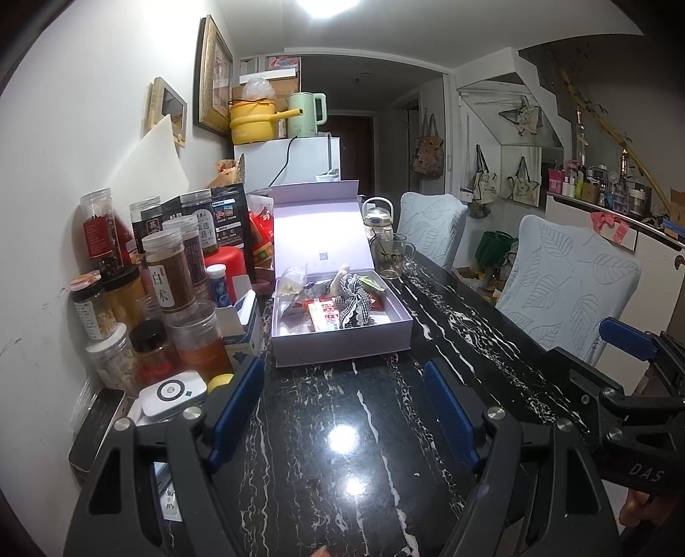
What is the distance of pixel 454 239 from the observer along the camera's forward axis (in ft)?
2.567

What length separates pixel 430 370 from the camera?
0.108 metres

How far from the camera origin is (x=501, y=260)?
2.005 meters

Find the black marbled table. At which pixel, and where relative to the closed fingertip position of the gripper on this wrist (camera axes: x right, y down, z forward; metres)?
(342, 429), offset (0.002, 0.136, 0.159)

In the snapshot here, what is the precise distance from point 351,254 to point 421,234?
0.497 meters

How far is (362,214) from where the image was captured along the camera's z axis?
780 millimetres

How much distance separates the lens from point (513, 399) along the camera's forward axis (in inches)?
11.76

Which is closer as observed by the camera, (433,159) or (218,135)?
(218,135)

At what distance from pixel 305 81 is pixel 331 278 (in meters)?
2.663

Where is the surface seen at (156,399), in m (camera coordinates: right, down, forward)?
(-0.237, 0.142, 0.254)

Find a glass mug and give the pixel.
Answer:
(391, 258)

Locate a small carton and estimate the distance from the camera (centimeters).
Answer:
[245,321], 35.6 centimeters

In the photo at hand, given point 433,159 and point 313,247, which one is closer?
point 313,247

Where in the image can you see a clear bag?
[290, 278]

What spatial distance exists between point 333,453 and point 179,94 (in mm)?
984

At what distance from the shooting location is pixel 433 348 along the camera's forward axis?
0.426 m

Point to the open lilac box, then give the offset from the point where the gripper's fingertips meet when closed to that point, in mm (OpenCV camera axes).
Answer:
[342,343], offset (3, 48, 265)

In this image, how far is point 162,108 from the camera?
42.6 cm

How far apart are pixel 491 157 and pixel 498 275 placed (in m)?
1.113

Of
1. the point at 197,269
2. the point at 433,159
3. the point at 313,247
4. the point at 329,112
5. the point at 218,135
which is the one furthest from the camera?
the point at 329,112

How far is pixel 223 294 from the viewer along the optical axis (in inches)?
15.96

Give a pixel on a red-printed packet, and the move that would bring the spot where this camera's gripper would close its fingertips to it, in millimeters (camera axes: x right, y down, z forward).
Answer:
[328, 317], offset (-22, 16, 340)

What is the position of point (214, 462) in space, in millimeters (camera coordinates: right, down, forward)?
(-39, 53, 61)
